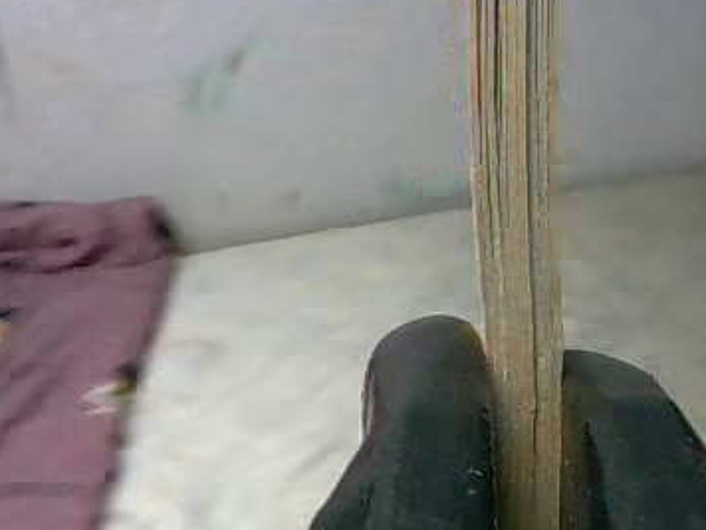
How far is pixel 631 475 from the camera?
0.213 feet

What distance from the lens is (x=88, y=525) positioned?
78.0 centimetres

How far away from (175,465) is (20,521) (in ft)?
0.49

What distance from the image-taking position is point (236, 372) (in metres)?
1.03

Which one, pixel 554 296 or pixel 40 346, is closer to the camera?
pixel 554 296

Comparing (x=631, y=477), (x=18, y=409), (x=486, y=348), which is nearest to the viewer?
(x=631, y=477)

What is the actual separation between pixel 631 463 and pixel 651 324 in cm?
97.5

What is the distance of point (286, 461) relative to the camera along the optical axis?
0.84 metres

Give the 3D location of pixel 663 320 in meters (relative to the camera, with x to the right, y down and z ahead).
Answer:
(0.394, 0.070, 0.980)

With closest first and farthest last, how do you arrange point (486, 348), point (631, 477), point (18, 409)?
1. point (631, 477)
2. point (486, 348)
3. point (18, 409)

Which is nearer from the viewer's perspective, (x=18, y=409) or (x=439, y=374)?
(x=439, y=374)

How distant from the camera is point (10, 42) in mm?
1332

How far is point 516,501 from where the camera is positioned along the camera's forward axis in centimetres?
8.0

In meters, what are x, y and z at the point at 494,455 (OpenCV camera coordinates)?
(0.015, 0.020, 0.081)

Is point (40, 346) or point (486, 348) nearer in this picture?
point (486, 348)

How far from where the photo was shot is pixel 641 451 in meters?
0.07

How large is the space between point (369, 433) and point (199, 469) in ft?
2.69

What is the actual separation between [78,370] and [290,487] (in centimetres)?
37.0

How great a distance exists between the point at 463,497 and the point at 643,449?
0.02m

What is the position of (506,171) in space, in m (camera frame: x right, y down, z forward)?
(0.016, -0.010, 0.084)

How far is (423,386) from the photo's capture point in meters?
0.08

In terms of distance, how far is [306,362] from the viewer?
3.367ft
